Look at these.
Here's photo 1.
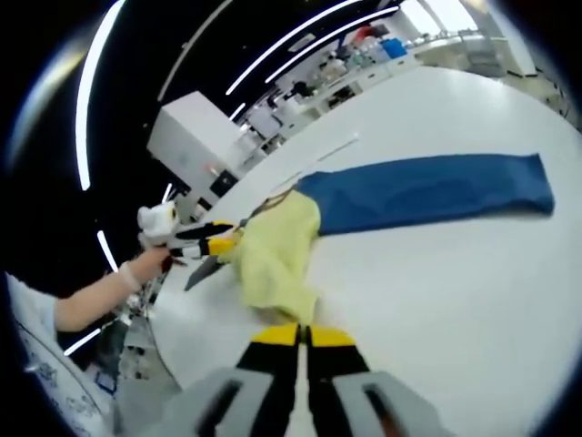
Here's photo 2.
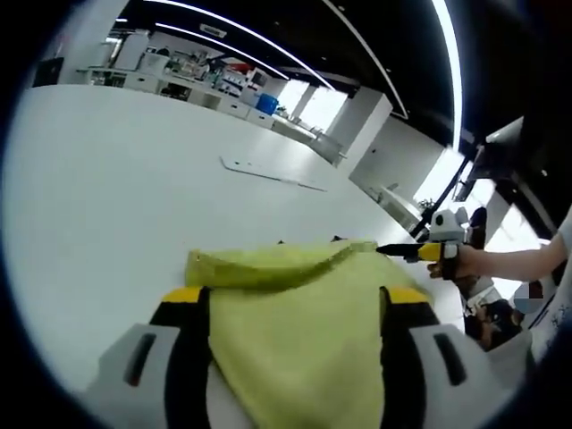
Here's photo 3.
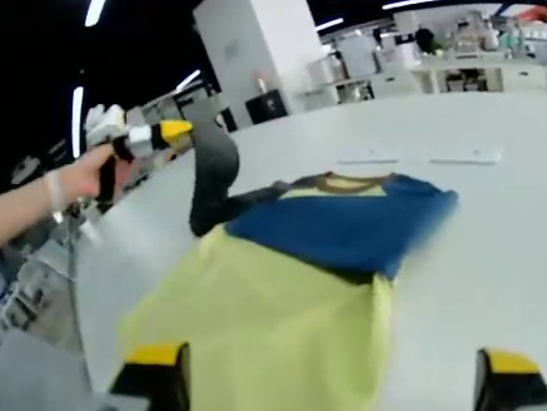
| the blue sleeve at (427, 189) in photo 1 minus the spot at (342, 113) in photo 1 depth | -447 millimeters |
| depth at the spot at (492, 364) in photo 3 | 56 millimeters |
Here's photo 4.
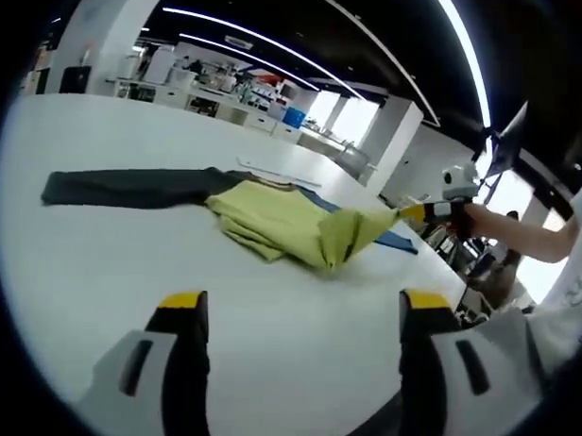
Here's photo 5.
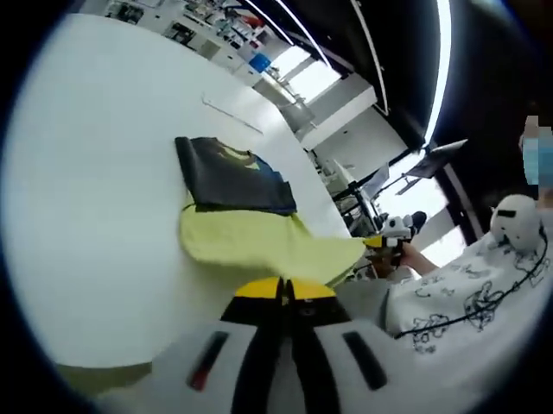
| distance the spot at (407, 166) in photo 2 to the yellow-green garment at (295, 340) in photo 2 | 5175 millimeters |
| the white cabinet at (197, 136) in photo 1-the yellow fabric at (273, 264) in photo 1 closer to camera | The yellow fabric |
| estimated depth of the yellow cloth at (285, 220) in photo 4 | 376 millimeters |
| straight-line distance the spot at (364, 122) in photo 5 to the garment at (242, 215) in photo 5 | 5559 millimeters |
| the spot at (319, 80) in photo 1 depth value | 4107 millimeters |
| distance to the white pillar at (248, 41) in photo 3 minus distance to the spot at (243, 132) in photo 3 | 1254 millimeters |
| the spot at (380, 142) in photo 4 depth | 4033 millimeters |
